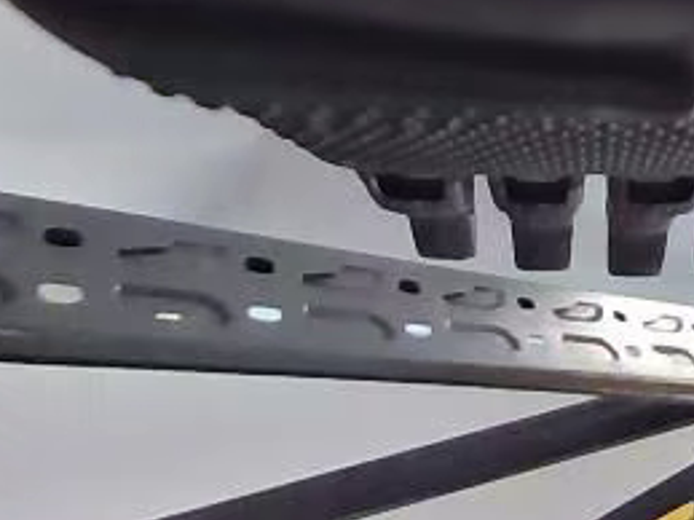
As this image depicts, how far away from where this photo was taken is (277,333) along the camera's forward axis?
300mm

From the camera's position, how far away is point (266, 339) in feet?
0.98

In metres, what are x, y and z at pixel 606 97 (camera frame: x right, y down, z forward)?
(0.018, -0.012, 0.057)

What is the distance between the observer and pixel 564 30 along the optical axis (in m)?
0.05

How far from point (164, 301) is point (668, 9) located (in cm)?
26.3

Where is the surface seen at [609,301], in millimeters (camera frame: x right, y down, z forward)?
(113, 18, 348)

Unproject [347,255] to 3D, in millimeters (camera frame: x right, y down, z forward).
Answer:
(0, 0, 323)

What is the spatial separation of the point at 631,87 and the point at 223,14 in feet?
0.09

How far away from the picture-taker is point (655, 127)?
2.60 inches

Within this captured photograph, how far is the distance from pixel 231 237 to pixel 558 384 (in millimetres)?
137

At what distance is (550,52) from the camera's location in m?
0.05

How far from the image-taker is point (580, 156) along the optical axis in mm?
82

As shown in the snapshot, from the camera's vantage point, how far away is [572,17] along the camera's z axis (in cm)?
4.7

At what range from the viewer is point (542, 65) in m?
0.05

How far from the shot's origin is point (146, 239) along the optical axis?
0.30 meters
